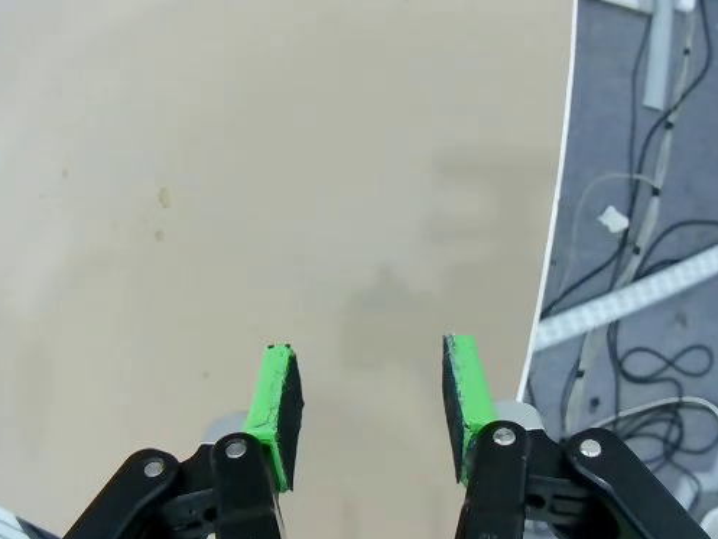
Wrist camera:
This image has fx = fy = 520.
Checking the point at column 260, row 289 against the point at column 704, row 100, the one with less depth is the point at column 260, row 289.
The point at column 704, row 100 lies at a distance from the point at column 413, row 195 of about 46 inches.
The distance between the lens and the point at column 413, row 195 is 11 inches.
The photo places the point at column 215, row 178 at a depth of 12 inches.
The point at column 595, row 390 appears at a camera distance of 45 inches.
